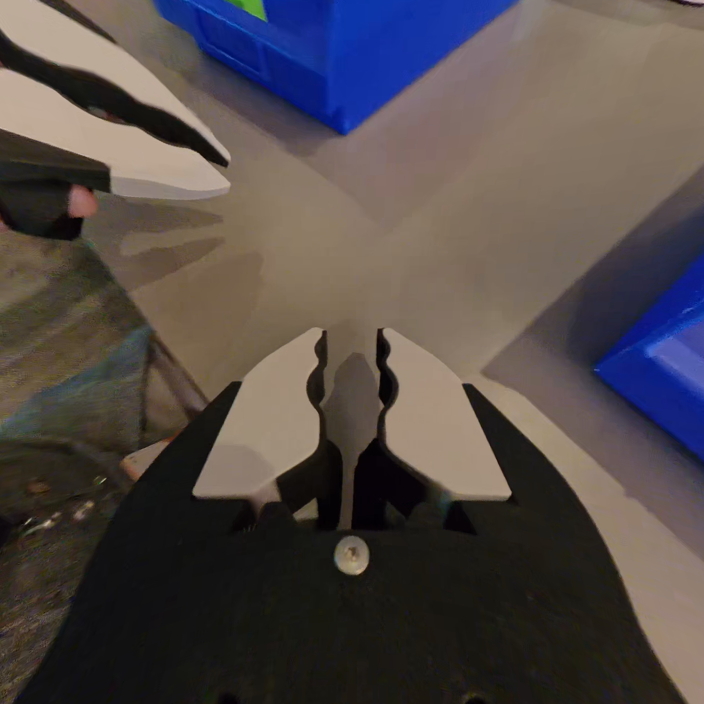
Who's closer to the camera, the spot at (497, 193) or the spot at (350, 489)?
the spot at (350, 489)

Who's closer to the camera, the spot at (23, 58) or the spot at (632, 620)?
the spot at (632, 620)

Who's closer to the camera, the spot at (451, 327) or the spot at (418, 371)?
the spot at (418, 371)

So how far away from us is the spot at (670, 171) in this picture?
about 0.206 m

